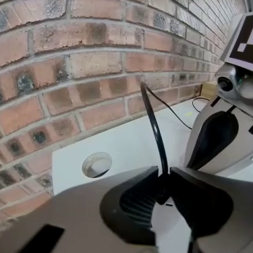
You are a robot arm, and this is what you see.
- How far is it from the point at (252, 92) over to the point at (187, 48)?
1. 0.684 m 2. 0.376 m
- 2
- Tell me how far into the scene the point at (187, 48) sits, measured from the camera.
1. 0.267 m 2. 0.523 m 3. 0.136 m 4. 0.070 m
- 1
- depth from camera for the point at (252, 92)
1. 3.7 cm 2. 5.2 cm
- 1
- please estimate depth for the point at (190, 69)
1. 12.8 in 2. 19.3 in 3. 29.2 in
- 1
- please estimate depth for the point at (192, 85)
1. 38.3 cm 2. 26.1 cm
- 1
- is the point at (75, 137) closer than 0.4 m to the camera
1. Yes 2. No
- 1
